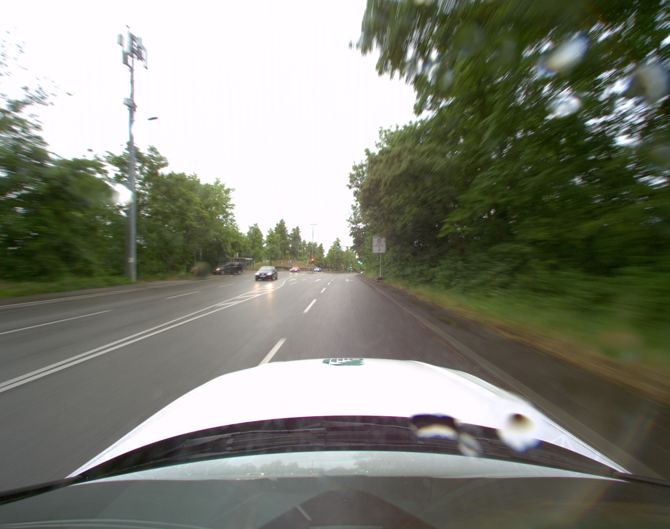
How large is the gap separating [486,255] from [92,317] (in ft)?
42.3

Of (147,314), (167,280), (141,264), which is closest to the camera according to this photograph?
(147,314)

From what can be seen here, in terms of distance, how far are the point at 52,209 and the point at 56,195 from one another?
857mm

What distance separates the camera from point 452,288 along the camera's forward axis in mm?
10002

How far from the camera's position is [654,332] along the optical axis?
3.84 meters

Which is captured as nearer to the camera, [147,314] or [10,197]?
[147,314]

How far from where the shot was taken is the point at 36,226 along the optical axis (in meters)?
12.3

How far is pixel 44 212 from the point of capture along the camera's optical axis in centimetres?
1257

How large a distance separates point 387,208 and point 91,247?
2033 cm

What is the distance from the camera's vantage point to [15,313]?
795 centimetres

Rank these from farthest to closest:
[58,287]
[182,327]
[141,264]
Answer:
[141,264] > [58,287] > [182,327]

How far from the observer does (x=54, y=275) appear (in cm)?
1374

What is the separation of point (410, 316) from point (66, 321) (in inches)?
374

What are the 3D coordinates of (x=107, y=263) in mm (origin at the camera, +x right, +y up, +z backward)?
(-16960, -8, -18282)

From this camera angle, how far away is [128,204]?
2011 cm

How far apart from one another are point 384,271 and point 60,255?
2416cm

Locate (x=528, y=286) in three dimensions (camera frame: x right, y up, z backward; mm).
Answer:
(5414, -661, -7186)

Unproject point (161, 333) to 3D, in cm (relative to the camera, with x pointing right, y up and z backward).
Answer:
(-396, -154, -558)

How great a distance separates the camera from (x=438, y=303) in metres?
8.64

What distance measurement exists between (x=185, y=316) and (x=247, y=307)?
1982 mm

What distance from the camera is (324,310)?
8.32 m

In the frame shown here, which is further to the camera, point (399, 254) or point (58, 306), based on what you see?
point (399, 254)

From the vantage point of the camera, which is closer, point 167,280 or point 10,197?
point 10,197
